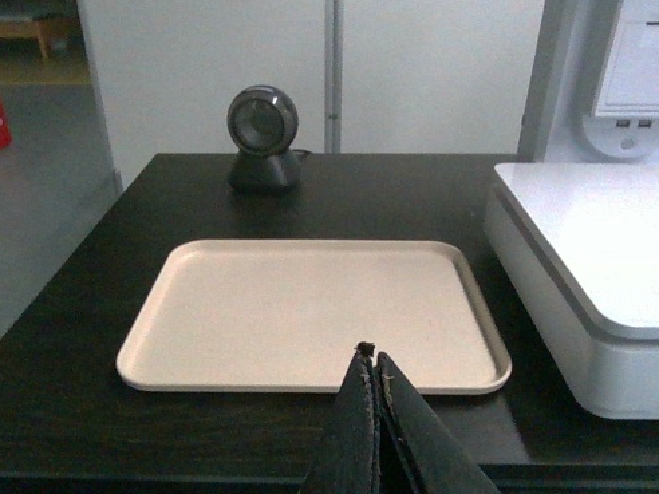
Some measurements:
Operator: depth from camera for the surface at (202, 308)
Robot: roughly 49.1 centimetres
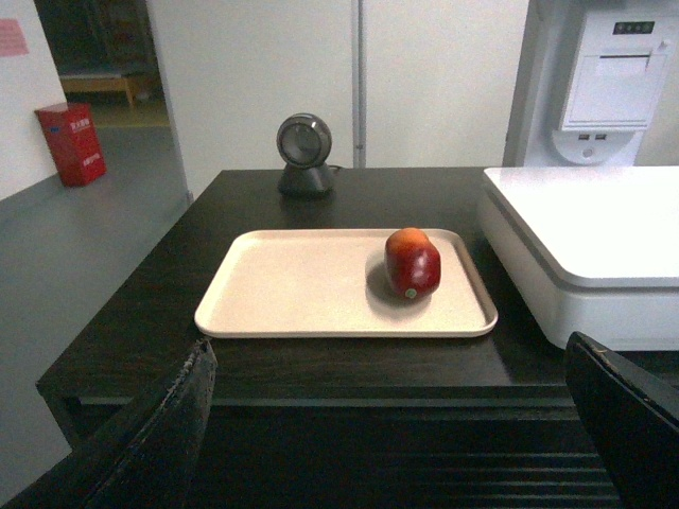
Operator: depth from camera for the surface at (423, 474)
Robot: roughly 39.9 centimetres
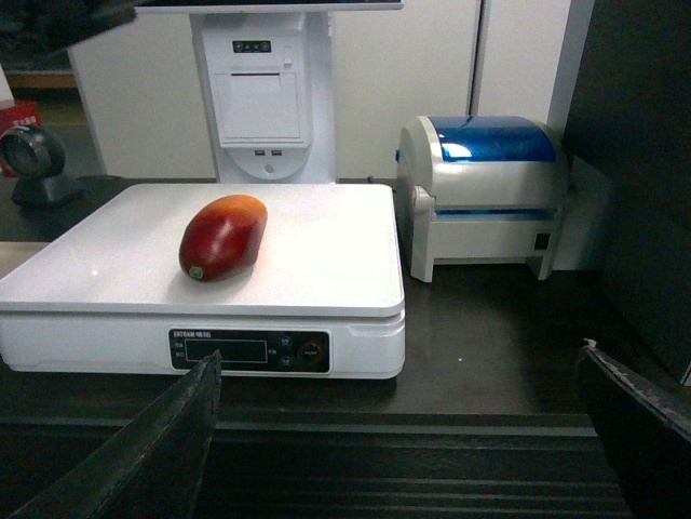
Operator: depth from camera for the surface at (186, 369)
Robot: roughly 36.1 centimetres
